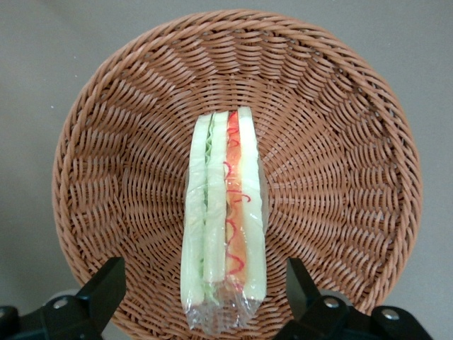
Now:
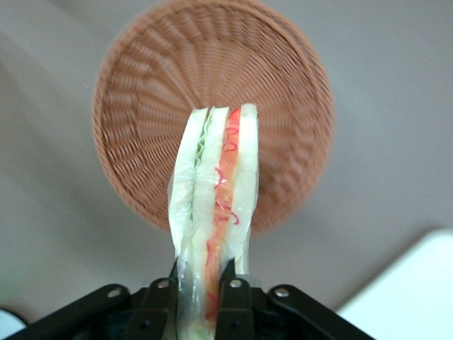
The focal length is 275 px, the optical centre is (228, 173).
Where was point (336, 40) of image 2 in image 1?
[411, 103]
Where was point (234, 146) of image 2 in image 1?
moved
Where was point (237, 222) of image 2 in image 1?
moved
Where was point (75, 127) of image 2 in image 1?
[25, 161]
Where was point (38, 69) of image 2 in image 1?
out of view
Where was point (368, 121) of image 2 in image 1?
[435, 212]
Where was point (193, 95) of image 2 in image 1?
hidden
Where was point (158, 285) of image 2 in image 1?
on the gripper
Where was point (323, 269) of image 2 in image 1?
out of view
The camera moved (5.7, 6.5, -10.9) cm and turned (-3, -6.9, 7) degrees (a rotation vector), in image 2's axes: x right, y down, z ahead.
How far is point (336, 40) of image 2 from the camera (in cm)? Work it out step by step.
Same point in image 1: (411, 103)
Lens distortion: small
Corrected for the turn = (411, 103) rotated by (3, 6.9, -7) degrees = (455, 53)
Parallax in x = 455 - 336 = 119 px
Pixels from centre = 455 - 228 = 227 px
Depth = (focal length × move right - pixels from centre × move ahead) / parallax = (275 × 5.7 - 227 × (-10.9)) / 119 = (1567.5 - (-2474.3)) / 119 = 4041.8 / 119 = 34.0 cm
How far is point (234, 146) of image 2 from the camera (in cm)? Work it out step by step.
Same point in image 1: it moved, so can't triangulate
Estimated depth ≈ 16.5 cm
